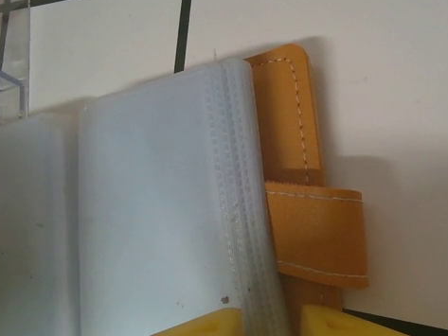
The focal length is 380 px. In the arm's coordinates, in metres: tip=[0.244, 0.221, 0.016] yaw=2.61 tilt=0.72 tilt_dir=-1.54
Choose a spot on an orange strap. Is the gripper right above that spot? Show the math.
Orange strap: pixel (316, 232)
Going straight down, the gripper lands at: (273, 326)
Offset right in the picture ≈ 0.015 m
Offset up in the picture ≈ 0.023 m
Picture right, in the arm's axes = (cos(yaw), sin(yaw)) = (cos(2.61), sin(2.61)) = (-0.862, 0.507)
Picture up, in the arm's axes = (-sin(yaw), cos(yaw)) = (-0.507, -0.862)
Move = offset right × picture right + offset up × picture up = 0.015 × (-0.862, 0.507) + 0.023 × (-0.507, -0.862) = (-0.025, -0.012) m
Goal = tip + move = (0.244, 0.221) + (-0.025, -0.012) = (0.219, 0.209) m
Distance to move = √((-0.025)² + (-0.012)²) = 0.028 m
Lined up (within 0.02 m)? 0.028 ≥ 0.02, so no
